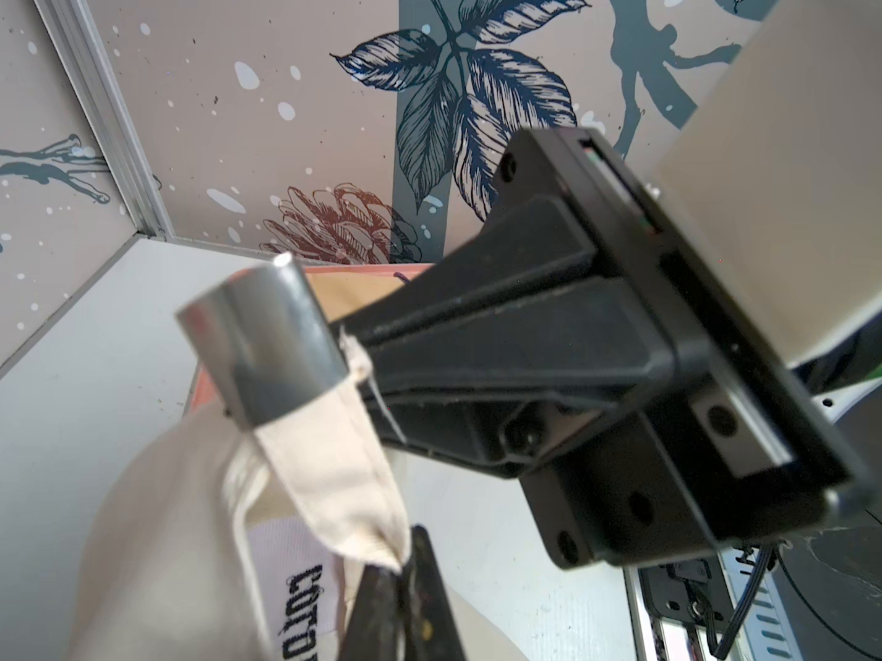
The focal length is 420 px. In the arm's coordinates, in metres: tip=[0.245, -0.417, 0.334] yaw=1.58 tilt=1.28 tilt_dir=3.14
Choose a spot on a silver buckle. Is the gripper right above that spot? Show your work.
Silver buckle: at (261, 345)
Where the gripper would land: (392, 546)
Gap right in the picture ≈ -0.023 m
Gap up in the picture ≈ 0.012 m
Picture right, in the arm's axes = (cos(yaw), sin(yaw)) = (cos(1.58), sin(1.58)) = (-0.009, 1.000)
Picture up, in the arm's axes = (-sin(yaw), cos(yaw)) = (-1.000, -0.009)
Move = gap right × picture right + gap up × picture up = -0.023 × (-0.009, 1.000) + 0.012 × (-1.000, -0.009) = (-0.012, -0.023) m
Target = tip + move = (0.245, -0.417) + (-0.012, -0.023) = (0.233, -0.440) m
Length of the move = √((-0.012)² + (-0.023)²) = 0.026 m
Lined up (within 0.02 m)? 0.026 ≥ 0.02, so no
